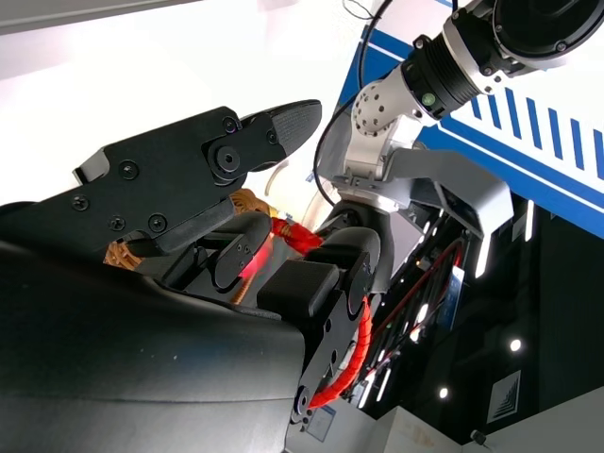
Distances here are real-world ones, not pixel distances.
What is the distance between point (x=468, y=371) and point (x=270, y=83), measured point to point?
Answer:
Roughly 429 centimeters.
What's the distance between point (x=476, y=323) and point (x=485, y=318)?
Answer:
Roughly 14 centimeters.
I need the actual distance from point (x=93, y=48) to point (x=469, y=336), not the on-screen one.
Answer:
Roughly 472 centimeters.
